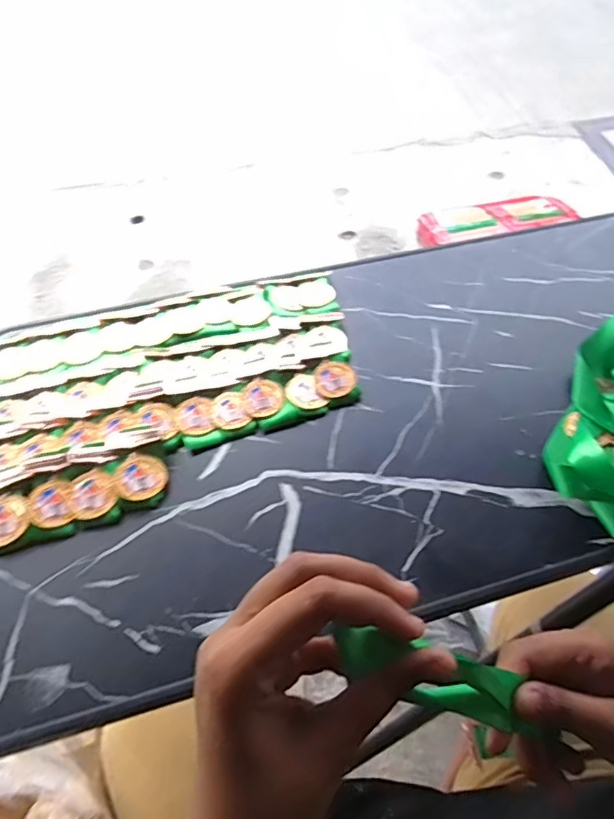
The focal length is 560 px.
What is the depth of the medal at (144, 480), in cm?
44.5
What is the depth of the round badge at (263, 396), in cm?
49.6
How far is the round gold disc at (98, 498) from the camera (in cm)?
43.4
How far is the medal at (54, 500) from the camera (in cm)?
42.7
